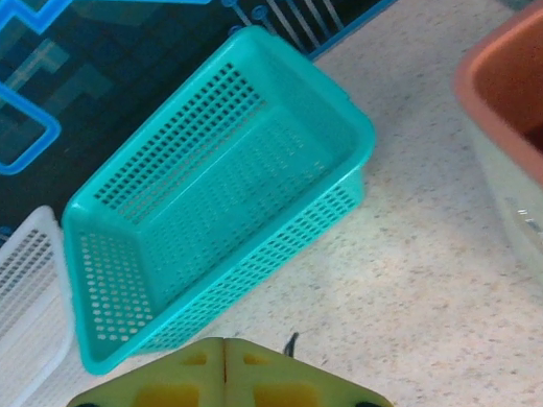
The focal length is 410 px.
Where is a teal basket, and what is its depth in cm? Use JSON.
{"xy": [218, 204], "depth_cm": 52.7}
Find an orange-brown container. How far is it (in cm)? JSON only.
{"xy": [516, 99], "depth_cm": 20.0}
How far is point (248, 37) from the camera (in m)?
0.47
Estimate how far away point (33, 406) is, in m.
0.49
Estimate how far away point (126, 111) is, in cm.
57.3
